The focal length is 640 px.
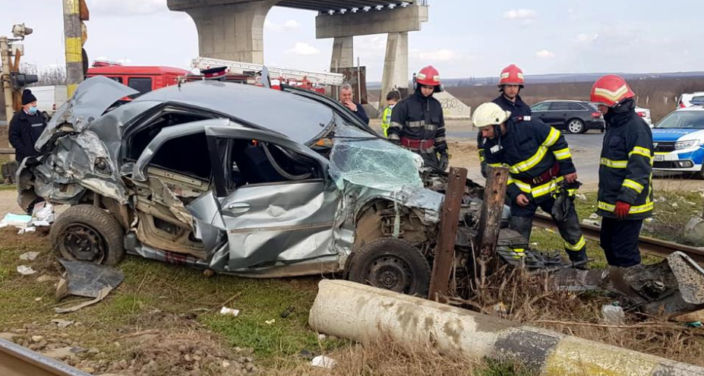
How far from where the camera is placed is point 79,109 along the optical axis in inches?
230

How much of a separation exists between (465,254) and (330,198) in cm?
111

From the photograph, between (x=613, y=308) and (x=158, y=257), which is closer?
(x=613, y=308)

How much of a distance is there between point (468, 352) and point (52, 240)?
12.4 feet

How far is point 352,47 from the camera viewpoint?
122 feet

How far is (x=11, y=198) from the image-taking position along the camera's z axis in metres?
9.63

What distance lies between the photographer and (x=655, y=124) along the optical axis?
13.7 metres

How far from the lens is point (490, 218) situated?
463 centimetres

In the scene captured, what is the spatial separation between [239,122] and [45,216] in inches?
128

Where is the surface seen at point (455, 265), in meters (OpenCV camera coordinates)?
(0.76, 0.57, 4.71)

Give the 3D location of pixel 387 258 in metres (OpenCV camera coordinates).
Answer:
(0.26, 0.52, 4.74)

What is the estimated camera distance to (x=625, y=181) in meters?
4.83

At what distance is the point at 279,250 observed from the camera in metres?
4.95

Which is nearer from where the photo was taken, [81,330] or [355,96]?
[81,330]

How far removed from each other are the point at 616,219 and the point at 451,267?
4.92 ft

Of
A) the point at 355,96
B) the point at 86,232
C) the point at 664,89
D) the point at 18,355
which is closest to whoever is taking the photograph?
the point at 18,355

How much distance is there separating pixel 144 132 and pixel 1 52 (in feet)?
24.1

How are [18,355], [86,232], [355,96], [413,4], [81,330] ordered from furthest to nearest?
[413,4], [355,96], [86,232], [81,330], [18,355]

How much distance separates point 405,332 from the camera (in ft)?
13.0

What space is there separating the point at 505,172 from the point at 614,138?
3.44 feet

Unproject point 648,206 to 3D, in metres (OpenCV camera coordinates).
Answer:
(2.26, 0.14, 4.90)

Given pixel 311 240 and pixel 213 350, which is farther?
pixel 311 240

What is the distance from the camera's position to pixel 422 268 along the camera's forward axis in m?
4.66
